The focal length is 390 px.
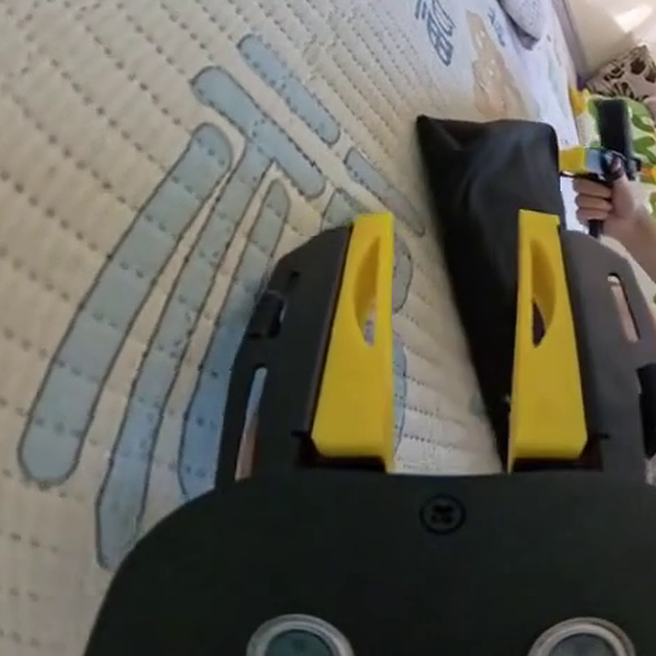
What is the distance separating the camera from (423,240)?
0.604 ft

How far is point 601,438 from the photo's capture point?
0.195ft

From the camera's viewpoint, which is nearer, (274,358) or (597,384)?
(597,384)

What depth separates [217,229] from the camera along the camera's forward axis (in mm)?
107

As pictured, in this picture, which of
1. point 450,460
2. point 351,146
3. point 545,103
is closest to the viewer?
point 351,146

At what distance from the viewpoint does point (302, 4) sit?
0.408 ft

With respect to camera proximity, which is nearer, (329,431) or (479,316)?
(329,431)

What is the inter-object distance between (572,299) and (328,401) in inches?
2.26

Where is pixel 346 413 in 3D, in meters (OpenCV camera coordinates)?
(0.003, 0.016, 0.076)

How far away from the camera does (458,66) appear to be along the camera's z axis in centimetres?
23.4

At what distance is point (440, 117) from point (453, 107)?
0.090ft

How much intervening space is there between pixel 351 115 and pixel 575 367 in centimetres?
13.2

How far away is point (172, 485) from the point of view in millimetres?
95

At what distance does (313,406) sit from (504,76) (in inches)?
16.36

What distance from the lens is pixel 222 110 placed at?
0.10 meters

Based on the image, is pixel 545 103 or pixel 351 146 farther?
pixel 545 103

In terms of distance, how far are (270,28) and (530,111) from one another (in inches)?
16.09

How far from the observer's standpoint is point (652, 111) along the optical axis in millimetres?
909

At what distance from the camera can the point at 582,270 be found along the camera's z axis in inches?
3.20

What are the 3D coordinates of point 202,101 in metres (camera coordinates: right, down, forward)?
(-0.039, -0.060, 0.100)

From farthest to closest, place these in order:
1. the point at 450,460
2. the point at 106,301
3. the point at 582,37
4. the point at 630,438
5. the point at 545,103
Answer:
the point at 582,37 → the point at 545,103 → the point at 450,460 → the point at 106,301 → the point at 630,438

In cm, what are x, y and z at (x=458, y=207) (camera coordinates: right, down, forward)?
(6.5, -6.0, 18.4)
